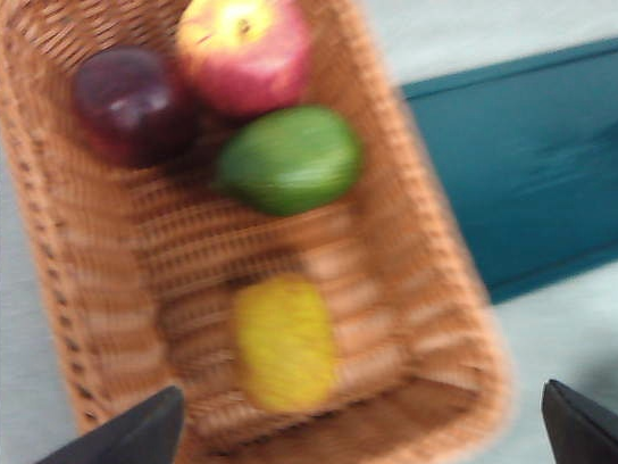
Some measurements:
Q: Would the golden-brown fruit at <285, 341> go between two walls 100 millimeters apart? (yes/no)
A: yes
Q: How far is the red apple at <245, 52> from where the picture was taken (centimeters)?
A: 26.3 centimeters
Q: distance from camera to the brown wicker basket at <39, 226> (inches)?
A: 9.5 inches
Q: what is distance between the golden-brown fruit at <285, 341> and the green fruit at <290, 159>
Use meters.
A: 0.095 meters
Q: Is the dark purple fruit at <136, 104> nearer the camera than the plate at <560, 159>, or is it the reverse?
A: the dark purple fruit
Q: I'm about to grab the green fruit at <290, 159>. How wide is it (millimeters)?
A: 56 millimeters
